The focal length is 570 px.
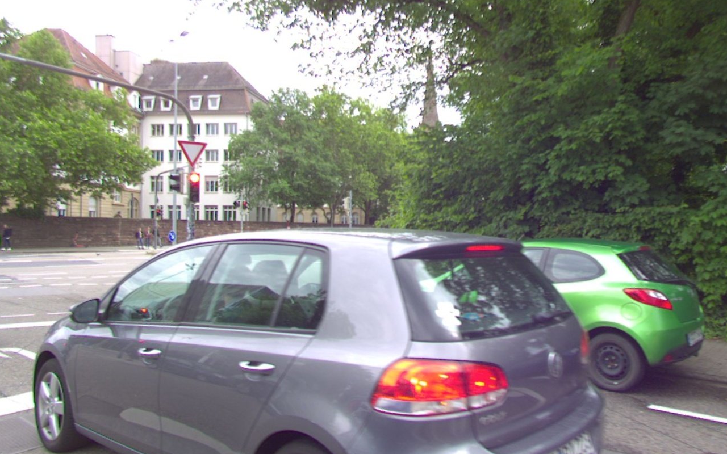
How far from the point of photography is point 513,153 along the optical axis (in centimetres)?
966

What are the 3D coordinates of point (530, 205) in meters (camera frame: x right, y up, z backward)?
(3.13, 0.39, -10.44)

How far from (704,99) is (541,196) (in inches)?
116

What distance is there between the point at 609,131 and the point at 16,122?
42202 mm

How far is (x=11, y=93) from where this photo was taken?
147ft

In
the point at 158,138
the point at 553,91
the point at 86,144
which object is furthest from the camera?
the point at 158,138

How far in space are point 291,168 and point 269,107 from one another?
912 cm

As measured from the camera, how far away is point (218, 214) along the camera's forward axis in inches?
2702

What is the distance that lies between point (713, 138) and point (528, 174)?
286 cm

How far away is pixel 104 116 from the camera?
47200 mm

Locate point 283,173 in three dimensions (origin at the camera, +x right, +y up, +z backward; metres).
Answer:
(-8.03, 5.31, -58.11)

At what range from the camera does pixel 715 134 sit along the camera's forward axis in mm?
8263

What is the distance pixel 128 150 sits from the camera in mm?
43362

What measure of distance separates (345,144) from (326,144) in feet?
25.2

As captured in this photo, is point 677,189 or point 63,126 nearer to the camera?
point 677,189

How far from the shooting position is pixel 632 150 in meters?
9.20

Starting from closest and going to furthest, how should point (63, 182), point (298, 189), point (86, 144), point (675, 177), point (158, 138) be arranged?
point (675, 177) < point (86, 144) < point (63, 182) < point (298, 189) < point (158, 138)

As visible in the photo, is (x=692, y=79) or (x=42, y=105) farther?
(x=42, y=105)

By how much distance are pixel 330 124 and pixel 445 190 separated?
52228mm

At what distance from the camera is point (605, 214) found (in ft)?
29.7

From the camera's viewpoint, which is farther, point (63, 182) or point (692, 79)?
point (63, 182)

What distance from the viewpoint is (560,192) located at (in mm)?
9431

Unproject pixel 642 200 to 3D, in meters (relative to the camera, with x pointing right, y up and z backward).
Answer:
(4.31, 0.40, -8.48)
